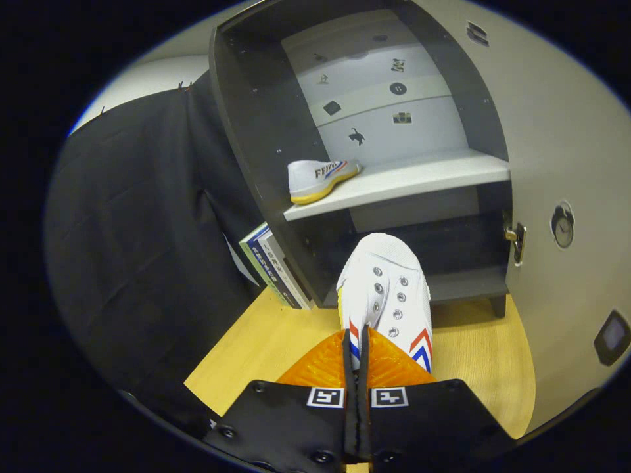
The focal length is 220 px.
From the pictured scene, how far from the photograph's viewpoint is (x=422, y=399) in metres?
0.049

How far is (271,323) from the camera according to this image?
0.526 metres

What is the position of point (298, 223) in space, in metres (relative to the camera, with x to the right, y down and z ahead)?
(-0.027, -0.023, 0.338)

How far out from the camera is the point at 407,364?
0.083 m

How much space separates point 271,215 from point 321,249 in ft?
0.417

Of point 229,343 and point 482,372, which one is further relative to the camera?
point 229,343

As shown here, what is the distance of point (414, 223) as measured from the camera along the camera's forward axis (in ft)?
1.600

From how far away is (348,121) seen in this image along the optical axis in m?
0.448

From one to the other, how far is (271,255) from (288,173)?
0.213m

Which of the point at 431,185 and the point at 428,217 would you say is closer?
the point at 431,185

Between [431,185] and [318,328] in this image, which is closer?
[431,185]

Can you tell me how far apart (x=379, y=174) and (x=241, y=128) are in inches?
9.57

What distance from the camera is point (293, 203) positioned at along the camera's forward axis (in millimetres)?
335

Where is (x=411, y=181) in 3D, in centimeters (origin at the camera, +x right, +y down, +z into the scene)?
(11.7, -8.2, 24.5)

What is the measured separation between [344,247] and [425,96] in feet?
1.466

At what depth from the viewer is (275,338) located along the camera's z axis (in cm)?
46.8

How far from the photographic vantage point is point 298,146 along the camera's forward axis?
0.394 meters

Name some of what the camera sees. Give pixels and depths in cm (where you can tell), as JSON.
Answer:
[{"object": "shoe cabinet", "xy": [249, 144], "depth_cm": 28.0}, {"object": "shelf", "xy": [420, 178], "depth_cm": 24.4}, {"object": "door", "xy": [578, 171]}, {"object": "white shoe", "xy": [387, 295]}]
